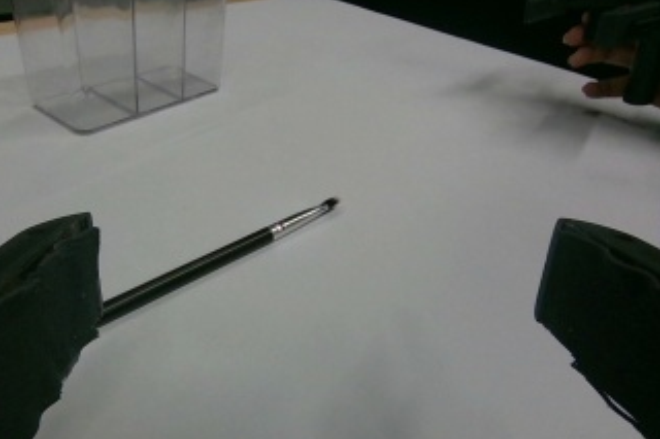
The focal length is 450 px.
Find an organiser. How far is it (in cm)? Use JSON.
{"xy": [120, 27], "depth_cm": 26.0}
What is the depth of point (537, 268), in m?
0.235
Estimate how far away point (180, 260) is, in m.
0.203
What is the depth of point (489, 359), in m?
0.183
